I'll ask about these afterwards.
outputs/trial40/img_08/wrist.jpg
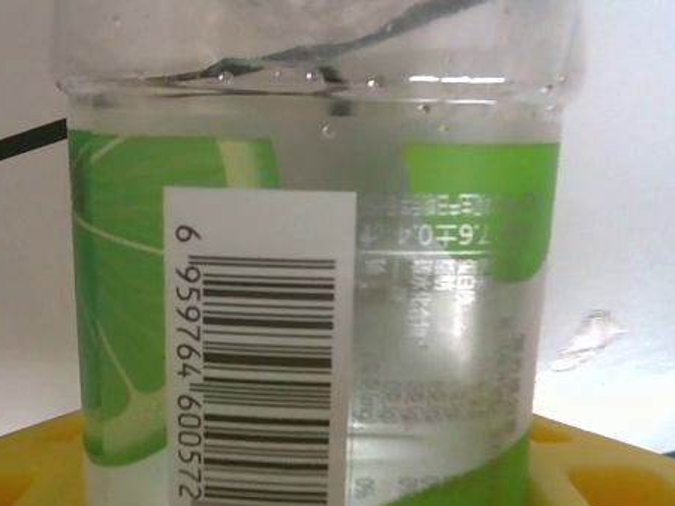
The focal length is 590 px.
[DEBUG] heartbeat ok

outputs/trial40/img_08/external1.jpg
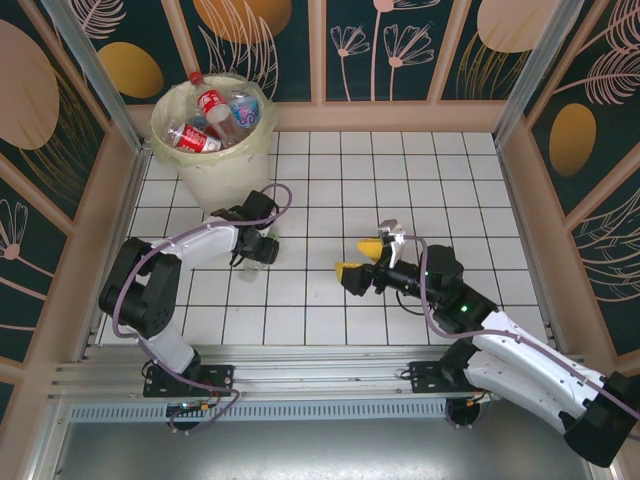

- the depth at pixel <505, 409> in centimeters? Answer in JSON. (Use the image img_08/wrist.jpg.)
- {"answer_cm": 6.3}
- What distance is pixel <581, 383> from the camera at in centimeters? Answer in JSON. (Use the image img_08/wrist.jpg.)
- {"answer_cm": 12.5}
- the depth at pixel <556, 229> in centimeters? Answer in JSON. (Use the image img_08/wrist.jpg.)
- {"answer_cm": 11.8}
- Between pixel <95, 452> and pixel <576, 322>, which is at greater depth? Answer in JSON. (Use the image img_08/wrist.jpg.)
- {"answer": "pixel <576, 322>"}
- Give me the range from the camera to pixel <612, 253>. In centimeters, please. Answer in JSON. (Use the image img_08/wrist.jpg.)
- {"answer_cm": 11.9}
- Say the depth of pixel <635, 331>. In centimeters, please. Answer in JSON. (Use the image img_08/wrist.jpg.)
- {"answer_cm": 12.3}
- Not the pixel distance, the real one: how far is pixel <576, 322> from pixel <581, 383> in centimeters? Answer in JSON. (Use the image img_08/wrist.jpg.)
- {"answer_cm": 1.3}
